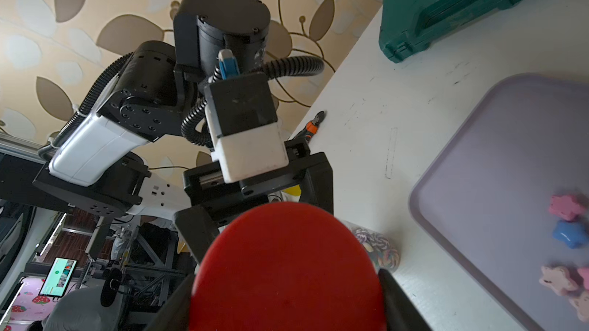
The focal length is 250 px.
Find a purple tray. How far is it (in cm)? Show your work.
Pixel: (527, 149)
Edge pixels: (516, 75), (516, 318)
Size in the image = 318 − 75 = 243 px
Real size ≈ 26.0 cm
Distance from the camera = focal length × real size ÷ size in the image = 250 × 26.0 ÷ 243 = 26.7 cm
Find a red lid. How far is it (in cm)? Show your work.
Pixel: (288, 305)
Edge pixels: (193, 287), (380, 287)
Size in the image = 380 − 193 = 187 px
Real size ≈ 6.6 cm
Distance from the camera = focal length × real size ÷ size in the image = 250 × 6.6 ÷ 187 = 8.8 cm
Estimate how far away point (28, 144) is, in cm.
70.5
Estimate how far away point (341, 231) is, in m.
0.093
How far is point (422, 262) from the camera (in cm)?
33.1
